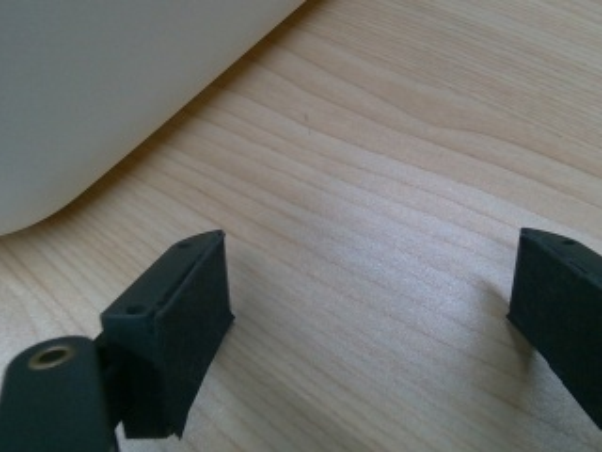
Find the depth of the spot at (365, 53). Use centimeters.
around 15.8 cm
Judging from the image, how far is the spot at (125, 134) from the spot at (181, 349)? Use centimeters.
around 8.0 cm
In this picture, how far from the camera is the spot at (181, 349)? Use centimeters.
around 7.0 cm
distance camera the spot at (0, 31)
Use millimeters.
around 90 mm
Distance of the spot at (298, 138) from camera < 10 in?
yes
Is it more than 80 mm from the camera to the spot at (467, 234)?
yes
